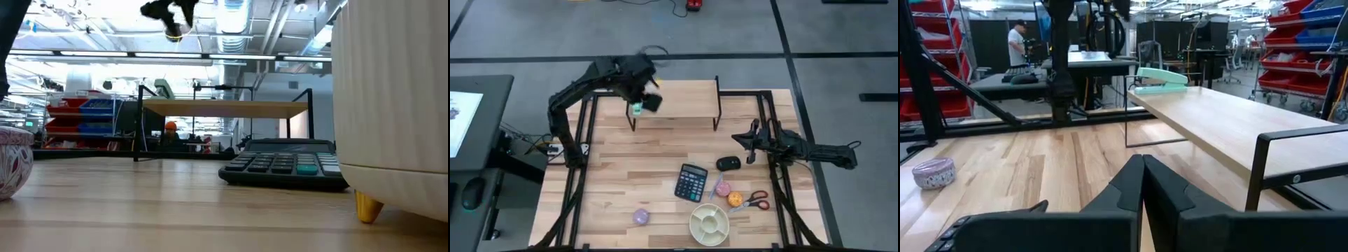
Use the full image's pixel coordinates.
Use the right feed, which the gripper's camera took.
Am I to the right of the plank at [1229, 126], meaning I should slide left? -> No.
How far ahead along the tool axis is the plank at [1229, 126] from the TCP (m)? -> 0.182 m from the fingertips.
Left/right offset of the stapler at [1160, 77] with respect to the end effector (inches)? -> From here, 3.0 in right.
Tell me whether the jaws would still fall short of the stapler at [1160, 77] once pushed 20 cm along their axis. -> Yes.
